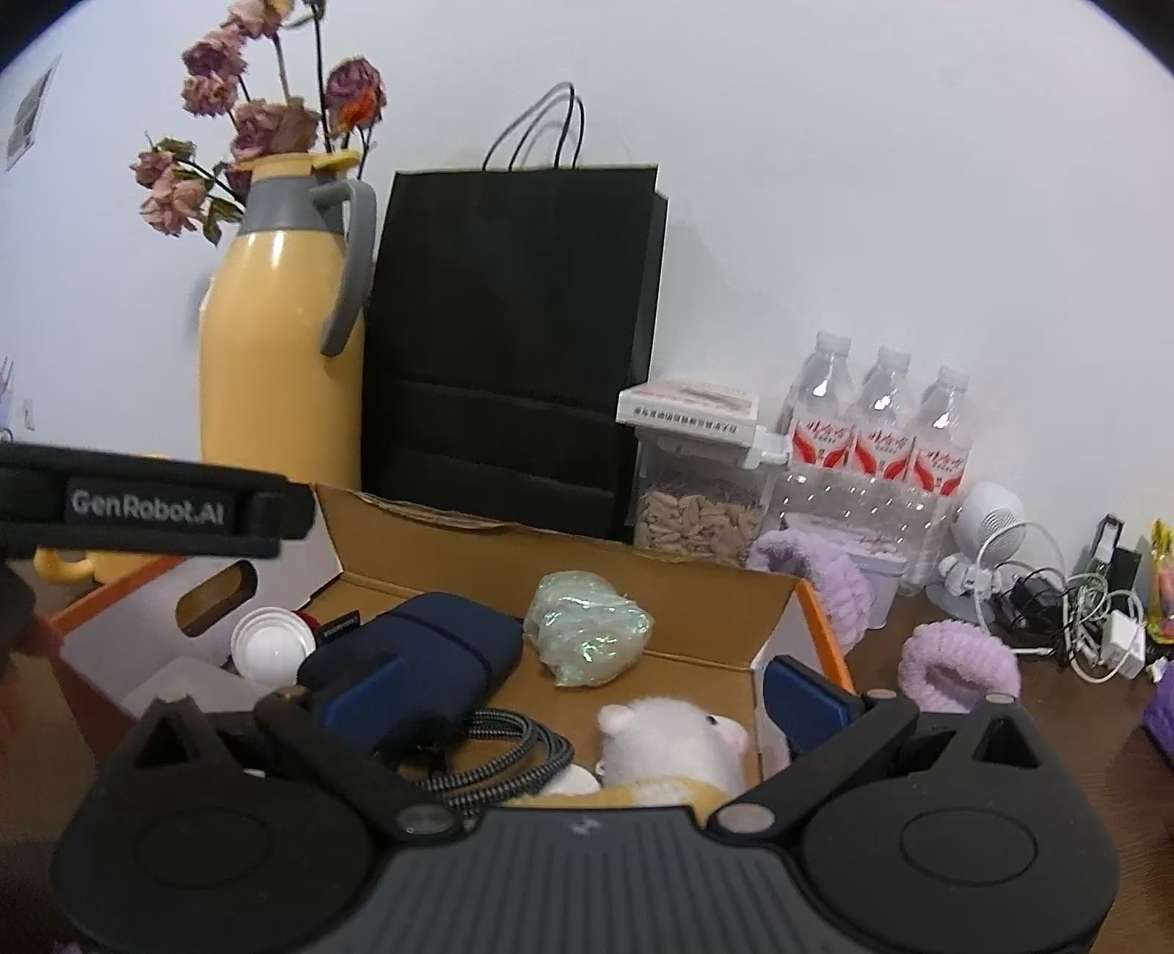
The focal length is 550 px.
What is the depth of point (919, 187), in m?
0.378
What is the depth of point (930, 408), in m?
0.431
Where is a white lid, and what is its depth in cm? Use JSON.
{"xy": [268, 643], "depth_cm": 21.1}
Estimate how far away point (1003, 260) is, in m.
0.377
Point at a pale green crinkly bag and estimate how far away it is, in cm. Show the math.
Pixel: (588, 628)
Endpoints: (532, 596), (628, 668)
Size in the image = sqrt((628 - 532)^2 + (668 - 596)^2) = 120 px
Real size: about 6.4 cm
Depth = focal length * real size / size in the image = 550 * 6.4 / 120 = 29.3 cm
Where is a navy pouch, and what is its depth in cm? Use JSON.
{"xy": [434, 650], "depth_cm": 23.5}
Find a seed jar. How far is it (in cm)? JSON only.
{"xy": [698, 492], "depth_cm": 40.9}
